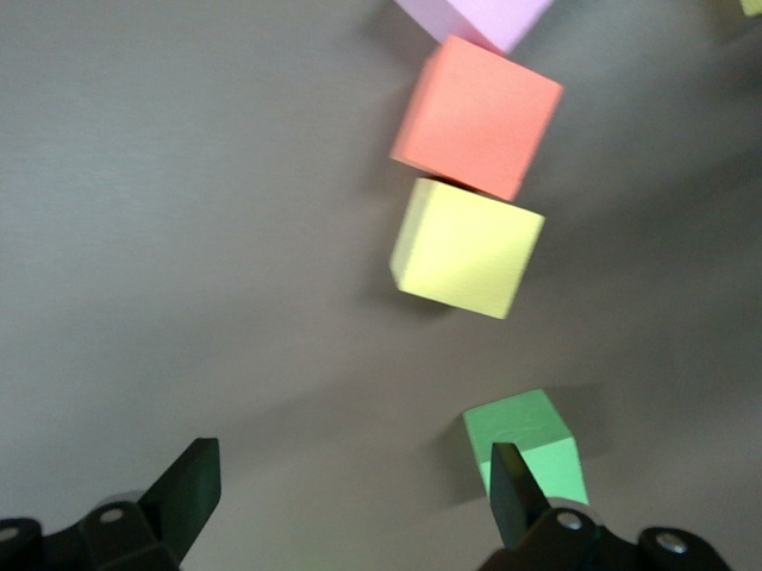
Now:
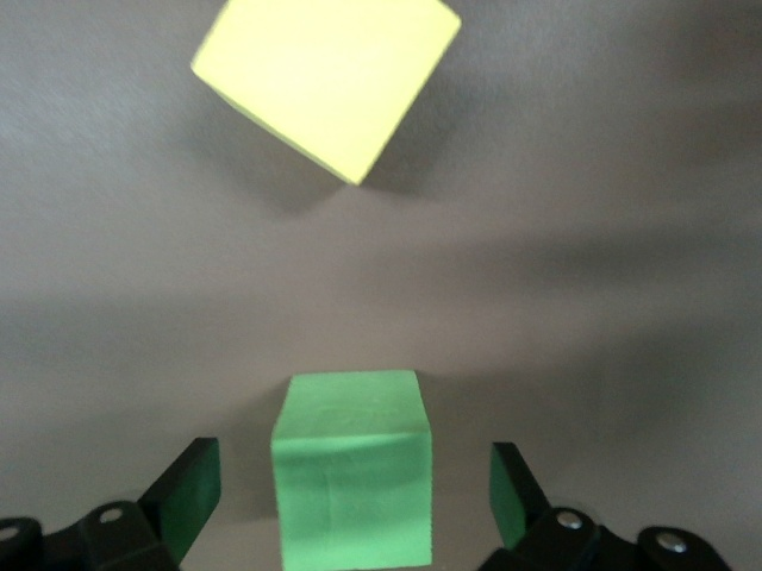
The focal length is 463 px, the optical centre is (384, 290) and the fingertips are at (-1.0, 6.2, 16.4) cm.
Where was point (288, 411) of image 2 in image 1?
[476, 440]
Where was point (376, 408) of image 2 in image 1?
[531, 426]
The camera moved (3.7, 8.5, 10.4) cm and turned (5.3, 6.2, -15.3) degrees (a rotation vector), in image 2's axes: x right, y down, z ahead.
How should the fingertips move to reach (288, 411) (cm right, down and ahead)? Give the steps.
Same point in image 1: (476, 440)
Lens distortion: small
Without the rotation = (476, 440) rotated by (-5.3, -6.2, 15.3) degrees = (378, 500)
Shift in x = 378 − 288 = 90 px
Pixels from centre = 378 − 384 = -6 px
Depth = (focal length × move right − pixels from centre × move ahead) / shift = (463 × 3.7 − (-6) × 10.4) / 90 = (1713.1 − (-62.4)) / 90 = 1775.5 / 90 = 19.7 cm
Right of the camera = (x − centre x) × depth / focal length = (288 − 384) × 19.7 / 463 = -4.1 cm
Down from the camera = (y − centre y) × depth / focal length = (411 − 290) × 19.7 / 463 = 5.1 cm
Offset = (right, down, depth) − fingertips = (-4.1, 5.1, 19.7) − (-1.0, 6.2, 16.4) = (-3.1, -1.1, 3.3) cm
If I closed now, would that point be between the fingertips? no
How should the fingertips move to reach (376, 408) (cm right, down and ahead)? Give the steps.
Same point in image 1: (531, 426)
Lens distortion: small
Without the rotation = (531, 426) rotated by (-5.3, -6.2, 15.3) degrees = (435, 498)
Shift in y = 498 − 408 = 90 px
Pixels from centre = 498 − 290 = 208 px
Depth = (focal length × move down − pixels from centre × move ahead) / shift = (463 × 8.5 − 208 × 10.4) / 90 = (3935.5 − 2163.2) / 90 = 1772.3 / 90 = 19.7 cm
Right of the camera = (x − centre x) × depth / focal length = (376 − 384) × 19.7 / 463 = -0.3 cm
Down from the camera = (y − centre y) × depth / focal length = (408 − 290) × 19.7 / 463 = 5.0 cm
Offset = (right, down, depth) − fingertips = (-0.3, 5.0, 19.7) − (-1.0, 6.2, 16.4) = (0.7, -1.2, 3.3) cm
If I closed now, would that point be between the fingertips? no
